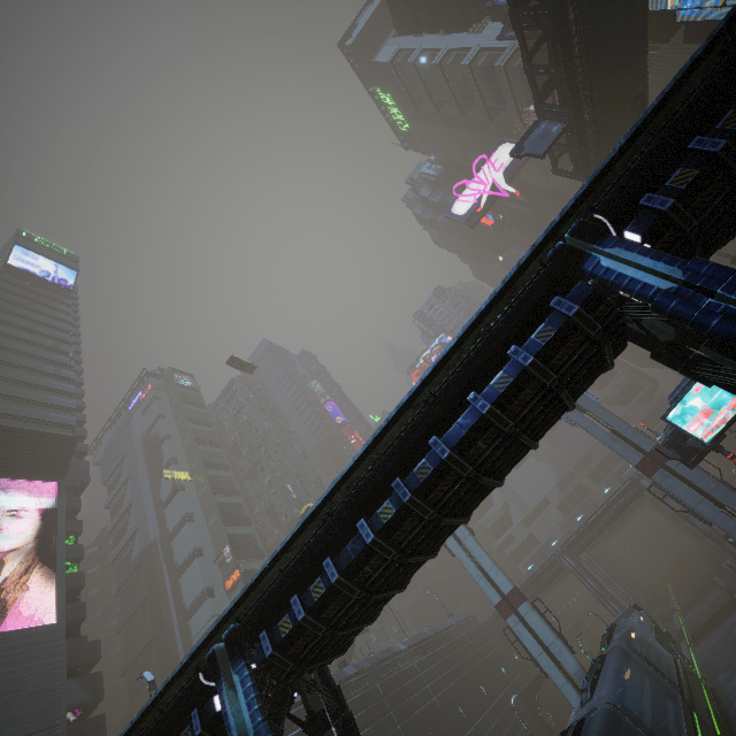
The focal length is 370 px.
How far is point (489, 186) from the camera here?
54.9 meters

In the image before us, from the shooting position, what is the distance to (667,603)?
5806cm

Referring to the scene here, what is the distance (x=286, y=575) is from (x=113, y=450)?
3410 inches

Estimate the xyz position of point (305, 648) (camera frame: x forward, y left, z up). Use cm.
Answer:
(926, 158, -704)

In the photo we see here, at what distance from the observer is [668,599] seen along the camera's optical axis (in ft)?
184

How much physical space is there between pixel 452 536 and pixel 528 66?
33.4 metres

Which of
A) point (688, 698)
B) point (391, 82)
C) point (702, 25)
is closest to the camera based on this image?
point (688, 698)

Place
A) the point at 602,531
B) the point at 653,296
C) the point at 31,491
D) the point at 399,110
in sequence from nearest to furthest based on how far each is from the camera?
the point at 653,296 → the point at 602,531 → the point at 31,491 → the point at 399,110

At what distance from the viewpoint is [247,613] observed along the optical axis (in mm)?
9836

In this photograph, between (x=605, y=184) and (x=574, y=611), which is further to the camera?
(x=574, y=611)

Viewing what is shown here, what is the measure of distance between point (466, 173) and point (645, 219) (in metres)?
83.9

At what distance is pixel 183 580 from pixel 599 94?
67.1 metres

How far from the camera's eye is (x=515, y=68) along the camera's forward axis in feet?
145

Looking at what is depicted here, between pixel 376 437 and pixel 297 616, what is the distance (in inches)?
188

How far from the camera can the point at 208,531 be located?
56.0 metres

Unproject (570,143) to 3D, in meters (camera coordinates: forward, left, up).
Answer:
(25.61, -14.13, 15.65)

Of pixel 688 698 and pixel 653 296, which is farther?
pixel 688 698

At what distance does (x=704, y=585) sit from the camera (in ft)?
165

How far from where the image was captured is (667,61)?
31609mm

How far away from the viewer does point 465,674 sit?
36.7 m

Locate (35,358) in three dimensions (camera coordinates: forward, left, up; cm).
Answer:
(4503, 4074, 120)

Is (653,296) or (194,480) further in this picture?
(194,480)

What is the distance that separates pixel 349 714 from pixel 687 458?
17179 millimetres
